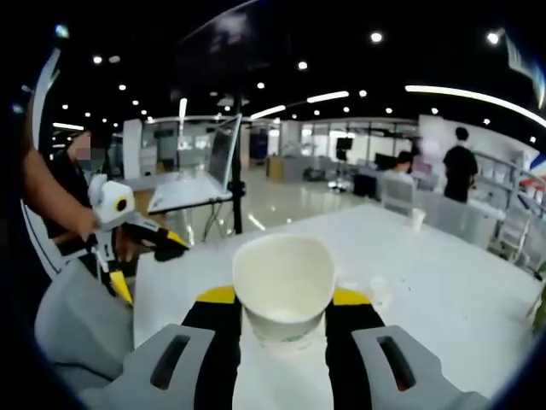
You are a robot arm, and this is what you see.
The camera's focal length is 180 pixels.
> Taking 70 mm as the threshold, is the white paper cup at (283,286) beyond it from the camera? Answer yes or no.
Yes
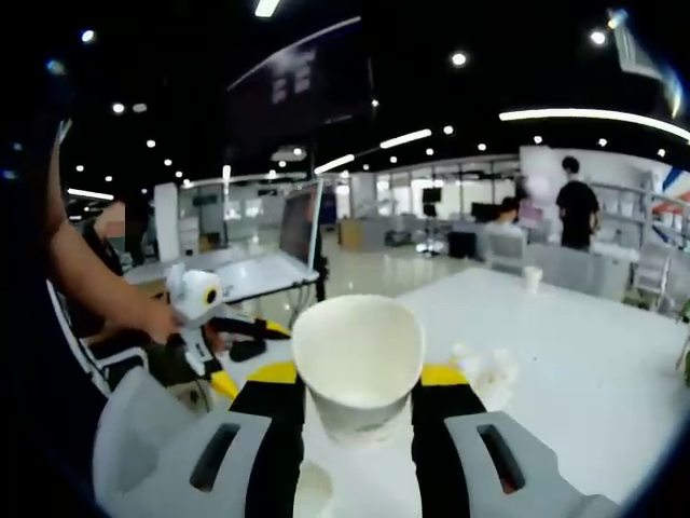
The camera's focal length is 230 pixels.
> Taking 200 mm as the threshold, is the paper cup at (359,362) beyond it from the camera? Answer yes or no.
No
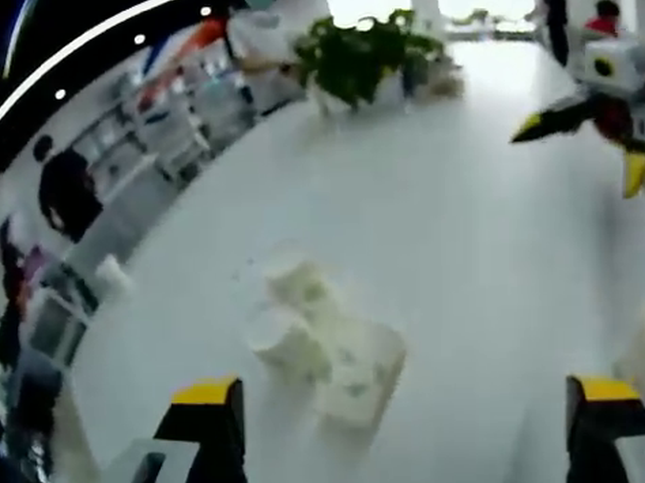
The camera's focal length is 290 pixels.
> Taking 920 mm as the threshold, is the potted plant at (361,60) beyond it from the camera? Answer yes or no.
No
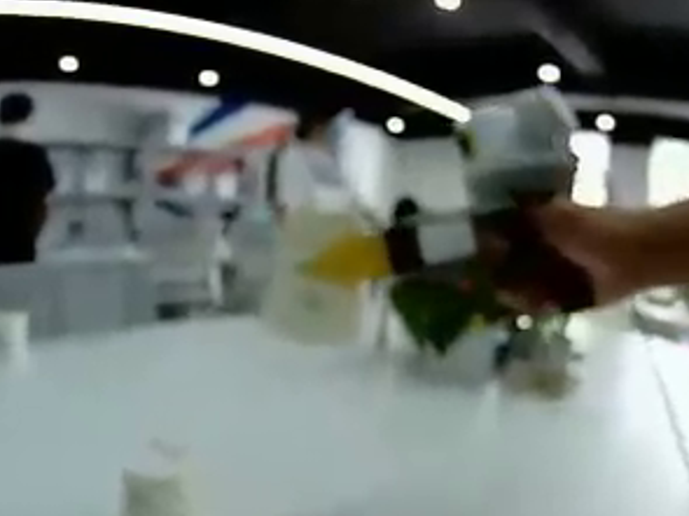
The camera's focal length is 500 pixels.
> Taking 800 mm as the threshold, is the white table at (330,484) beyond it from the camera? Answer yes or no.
No
